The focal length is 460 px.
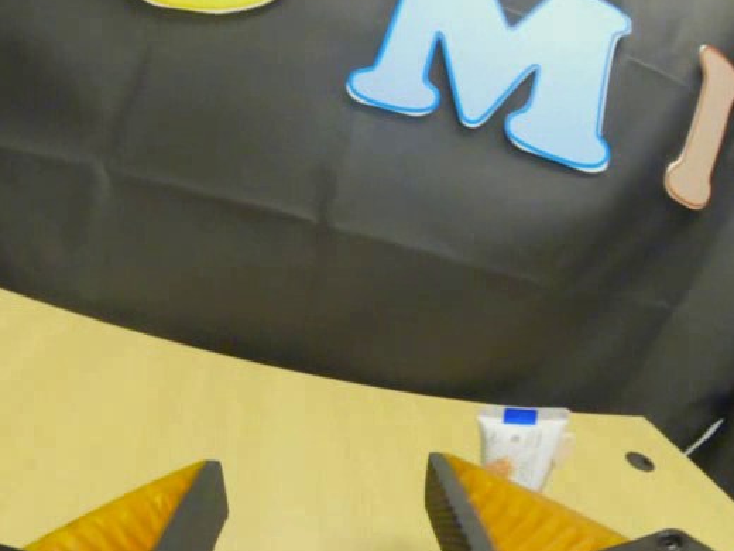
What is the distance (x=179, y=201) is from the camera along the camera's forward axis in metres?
0.604

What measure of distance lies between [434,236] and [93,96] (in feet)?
1.877

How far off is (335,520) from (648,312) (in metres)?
0.691

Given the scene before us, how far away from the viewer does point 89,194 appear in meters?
0.579

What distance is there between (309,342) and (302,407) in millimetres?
175

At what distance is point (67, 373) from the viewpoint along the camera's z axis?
394 millimetres

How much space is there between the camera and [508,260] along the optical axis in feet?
2.199

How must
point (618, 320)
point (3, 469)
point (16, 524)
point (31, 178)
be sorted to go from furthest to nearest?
point (618, 320), point (31, 178), point (3, 469), point (16, 524)

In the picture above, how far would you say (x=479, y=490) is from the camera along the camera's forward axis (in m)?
0.118

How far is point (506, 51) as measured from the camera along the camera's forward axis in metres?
0.581

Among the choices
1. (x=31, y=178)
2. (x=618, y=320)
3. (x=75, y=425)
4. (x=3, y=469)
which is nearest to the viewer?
(x=3, y=469)

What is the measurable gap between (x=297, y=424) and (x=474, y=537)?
0.413m

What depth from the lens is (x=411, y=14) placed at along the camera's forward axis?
0.573 meters

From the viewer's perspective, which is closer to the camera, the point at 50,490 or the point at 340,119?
the point at 50,490

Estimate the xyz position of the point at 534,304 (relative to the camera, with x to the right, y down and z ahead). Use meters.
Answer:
(0.271, 0.054, 0.696)

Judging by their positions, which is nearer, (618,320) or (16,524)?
(16,524)

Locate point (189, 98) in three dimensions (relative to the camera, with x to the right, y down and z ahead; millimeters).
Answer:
(-252, -291, 571)

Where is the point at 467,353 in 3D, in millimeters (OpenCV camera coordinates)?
(165, 144, 711)

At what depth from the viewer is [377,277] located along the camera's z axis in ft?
2.169

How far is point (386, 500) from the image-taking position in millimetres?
394

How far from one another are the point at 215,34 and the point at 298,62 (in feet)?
0.453

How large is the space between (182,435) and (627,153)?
2.533ft
